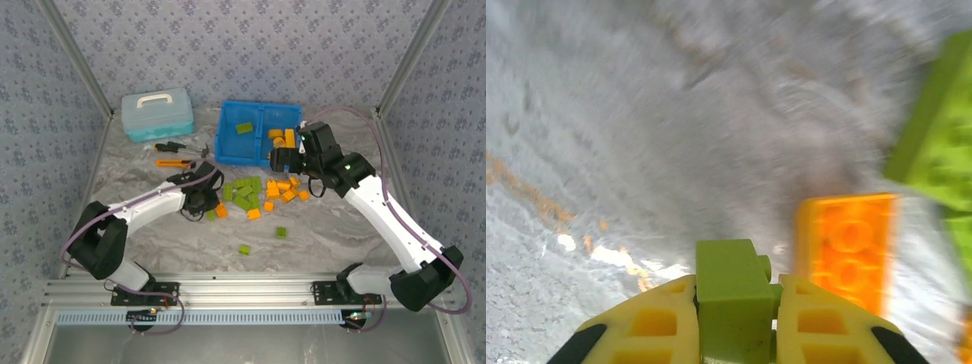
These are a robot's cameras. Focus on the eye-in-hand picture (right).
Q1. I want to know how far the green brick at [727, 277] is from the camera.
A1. Maybe 7.9 centimeters.

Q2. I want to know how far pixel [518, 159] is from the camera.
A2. Maybe 10.6 centimeters.

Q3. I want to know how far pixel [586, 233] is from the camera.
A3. Maybe 11.5 centimeters.

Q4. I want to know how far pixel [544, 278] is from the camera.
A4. Maybe 11.6 centimeters.

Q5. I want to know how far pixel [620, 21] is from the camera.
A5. Maybe 10.2 centimeters.

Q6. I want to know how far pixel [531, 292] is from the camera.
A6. Maybe 11.7 centimeters.

